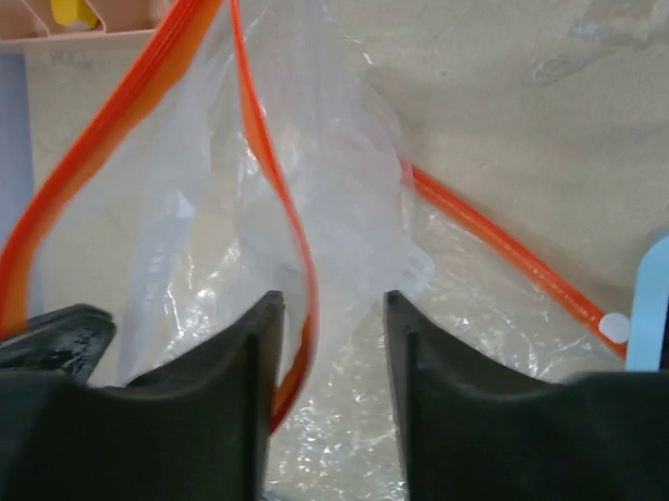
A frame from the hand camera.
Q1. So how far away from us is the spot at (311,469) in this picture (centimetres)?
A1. 36.7

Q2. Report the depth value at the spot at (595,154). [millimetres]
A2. 232

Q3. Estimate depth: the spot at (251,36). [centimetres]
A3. 32.6

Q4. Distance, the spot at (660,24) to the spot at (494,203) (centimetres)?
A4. 11.7

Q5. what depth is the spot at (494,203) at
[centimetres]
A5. 26.1

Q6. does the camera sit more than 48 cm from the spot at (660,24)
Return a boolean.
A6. False

